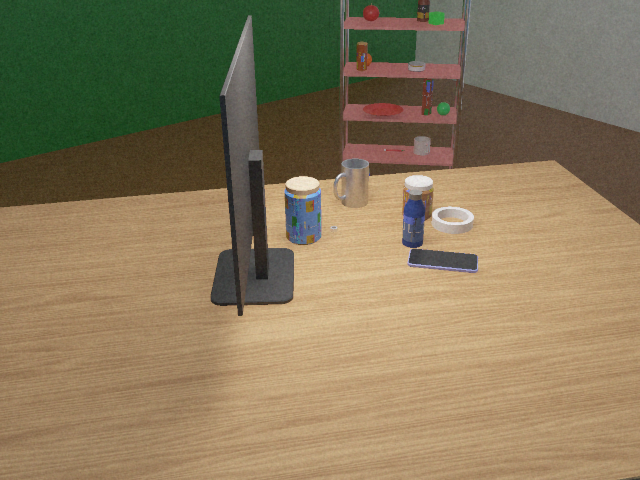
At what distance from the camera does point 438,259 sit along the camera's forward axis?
149.3 cm

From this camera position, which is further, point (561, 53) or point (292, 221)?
point (561, 53)

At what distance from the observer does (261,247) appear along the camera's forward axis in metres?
1.39

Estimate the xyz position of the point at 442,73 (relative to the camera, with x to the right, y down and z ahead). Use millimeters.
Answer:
(596, -810, 3276)

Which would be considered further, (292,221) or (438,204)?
(438,204)

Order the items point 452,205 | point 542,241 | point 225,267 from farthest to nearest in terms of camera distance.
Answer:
point 452,205 → point 542,241 → point 225,267

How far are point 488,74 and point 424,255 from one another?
4241 millimetres

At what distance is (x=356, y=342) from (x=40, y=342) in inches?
23.22

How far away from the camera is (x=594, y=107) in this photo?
4718 millimetres

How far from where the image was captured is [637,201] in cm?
357.1

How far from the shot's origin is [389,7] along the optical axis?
18.259ft

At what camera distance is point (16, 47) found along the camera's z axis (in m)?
3.96

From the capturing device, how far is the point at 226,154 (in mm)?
993

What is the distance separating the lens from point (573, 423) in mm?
1058

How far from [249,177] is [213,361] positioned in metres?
0.36

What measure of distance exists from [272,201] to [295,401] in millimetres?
776

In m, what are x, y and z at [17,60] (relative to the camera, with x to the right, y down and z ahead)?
(-1.791, -1.063, 3.986)
